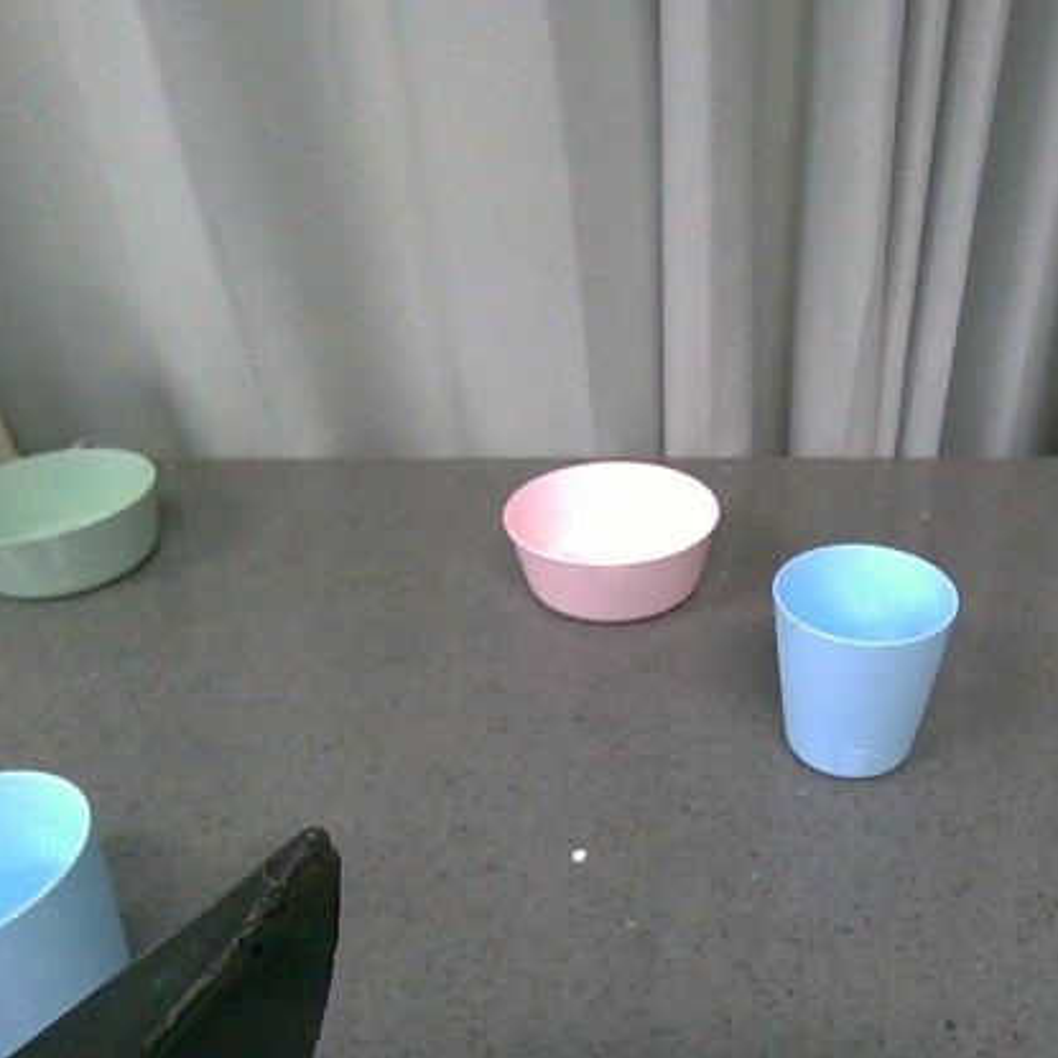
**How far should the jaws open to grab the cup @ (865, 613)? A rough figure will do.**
It measures about 7 cm.

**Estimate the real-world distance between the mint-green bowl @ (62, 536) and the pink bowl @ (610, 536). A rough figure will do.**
My estimate is 32 cm.

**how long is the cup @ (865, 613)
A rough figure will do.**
I'd say 11 cm.

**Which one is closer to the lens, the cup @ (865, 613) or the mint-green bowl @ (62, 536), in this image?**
The cup is the nearer one.

